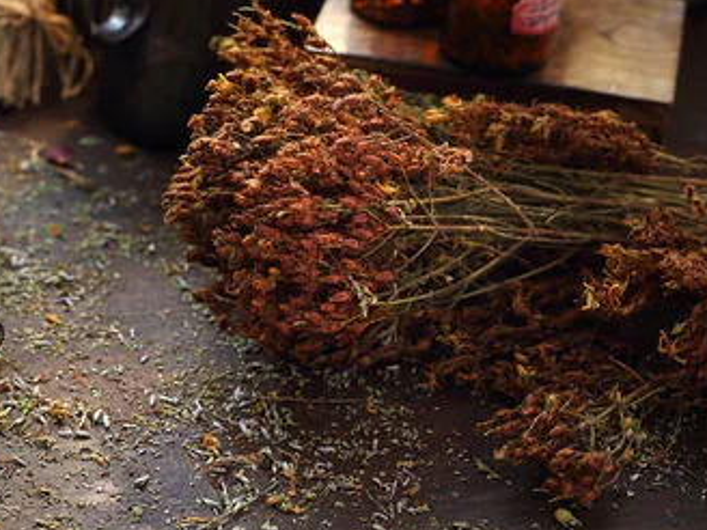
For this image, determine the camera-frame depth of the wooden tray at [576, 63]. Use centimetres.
I'd say 81.2 cm.

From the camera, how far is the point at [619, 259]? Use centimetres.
Close to 71.2 cm.

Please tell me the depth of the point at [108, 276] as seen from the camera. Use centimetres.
Maybe 80.2 cm.

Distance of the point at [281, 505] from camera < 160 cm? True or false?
true

